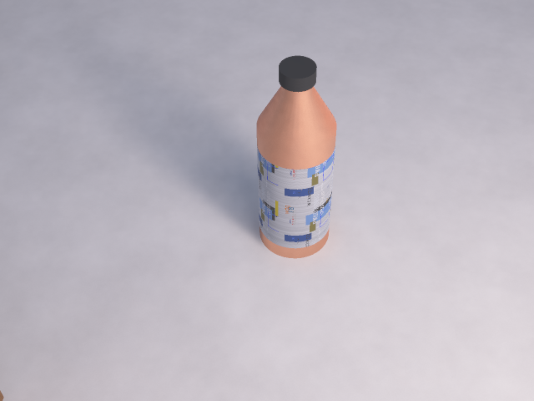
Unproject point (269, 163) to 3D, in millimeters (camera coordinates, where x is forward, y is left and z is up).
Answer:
(620, -2, 31)

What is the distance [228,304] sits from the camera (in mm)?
663

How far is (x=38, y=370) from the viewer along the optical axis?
619 millimetres

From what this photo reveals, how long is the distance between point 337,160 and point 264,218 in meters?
0.15

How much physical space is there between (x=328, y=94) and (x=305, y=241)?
0.25 metres

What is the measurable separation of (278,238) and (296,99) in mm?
151

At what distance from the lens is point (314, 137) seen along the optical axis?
1.961 feet

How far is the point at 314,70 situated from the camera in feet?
1.89

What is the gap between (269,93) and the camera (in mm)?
868

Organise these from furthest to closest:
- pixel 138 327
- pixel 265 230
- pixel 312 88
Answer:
pixel 265 230, pixel 138 327, pixel 312 88

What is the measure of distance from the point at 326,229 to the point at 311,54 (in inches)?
12.12

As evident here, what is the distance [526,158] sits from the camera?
2.584 feet

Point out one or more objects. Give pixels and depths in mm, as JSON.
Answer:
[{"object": "bottle", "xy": [295, 163], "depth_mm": 608}]

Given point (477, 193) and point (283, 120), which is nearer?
point (283, 120)

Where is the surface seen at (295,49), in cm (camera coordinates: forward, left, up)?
(92.8, -3.6, 18.9)

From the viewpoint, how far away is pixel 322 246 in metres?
0.70

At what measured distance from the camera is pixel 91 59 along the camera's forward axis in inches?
36.18

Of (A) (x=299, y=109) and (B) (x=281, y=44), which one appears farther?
(B) (x=281, y=44)
